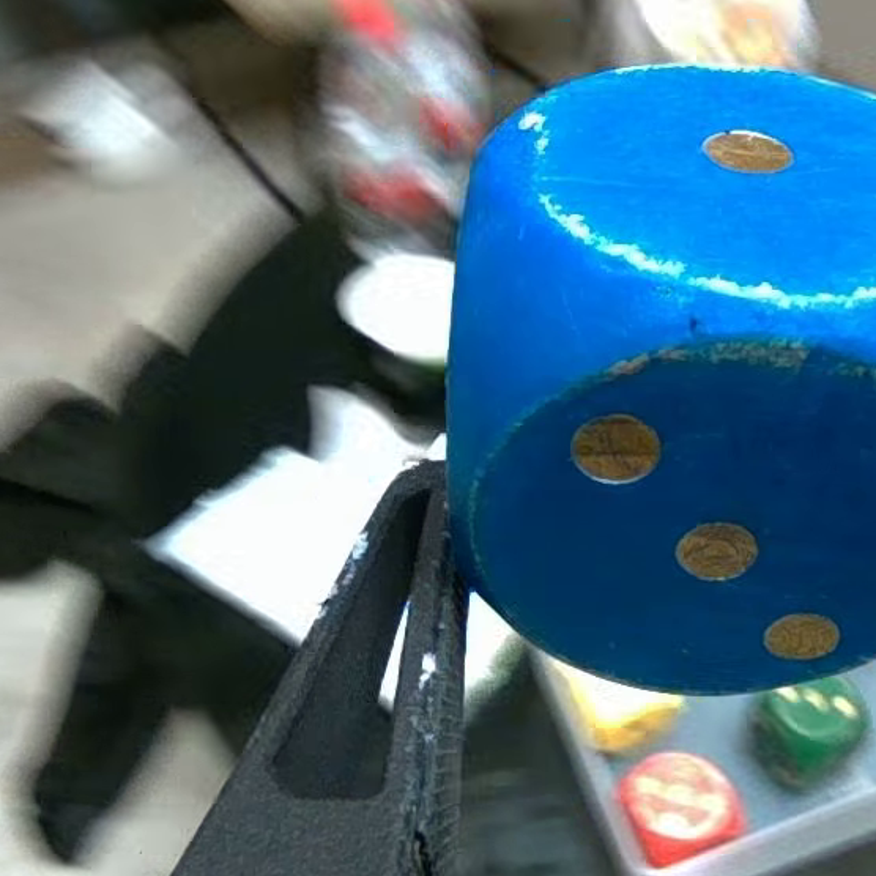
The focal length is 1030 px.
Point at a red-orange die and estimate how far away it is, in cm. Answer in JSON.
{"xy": [676, 794], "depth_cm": 50.3}
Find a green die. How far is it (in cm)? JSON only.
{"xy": [809, 720], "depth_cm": 52.7}
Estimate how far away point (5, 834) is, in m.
0.988
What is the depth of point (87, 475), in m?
1.221
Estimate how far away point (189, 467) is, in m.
0.711
